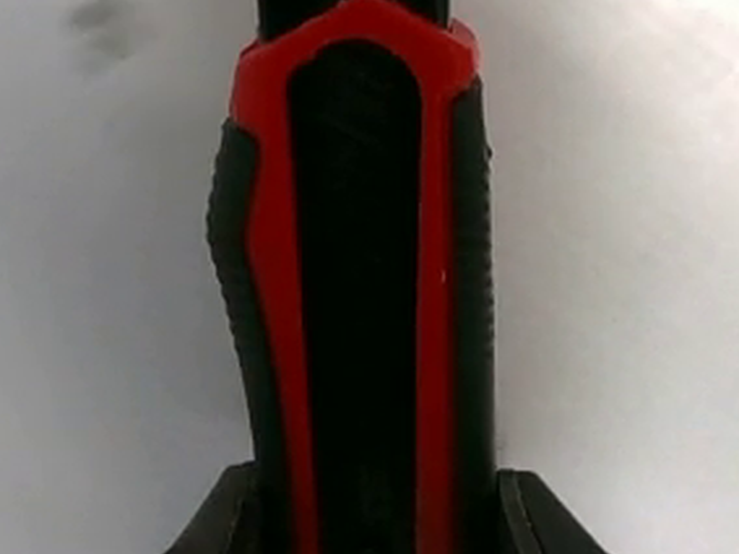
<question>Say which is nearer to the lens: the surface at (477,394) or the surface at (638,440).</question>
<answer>The surface at (477,394)</answer>
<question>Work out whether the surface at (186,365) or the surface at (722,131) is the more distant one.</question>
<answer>The surface at (186,365)</answer>
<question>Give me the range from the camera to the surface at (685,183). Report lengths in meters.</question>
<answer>0.138 m</answer>
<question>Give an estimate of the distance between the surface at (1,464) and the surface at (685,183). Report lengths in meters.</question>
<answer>0.115 m</answer>
